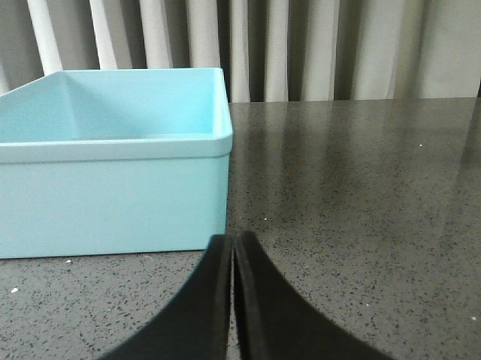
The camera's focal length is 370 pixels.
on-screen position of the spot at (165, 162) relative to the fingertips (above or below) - Above
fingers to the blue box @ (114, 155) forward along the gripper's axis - 14.5 cm
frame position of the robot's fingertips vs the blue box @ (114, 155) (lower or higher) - Lower
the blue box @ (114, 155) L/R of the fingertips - Left
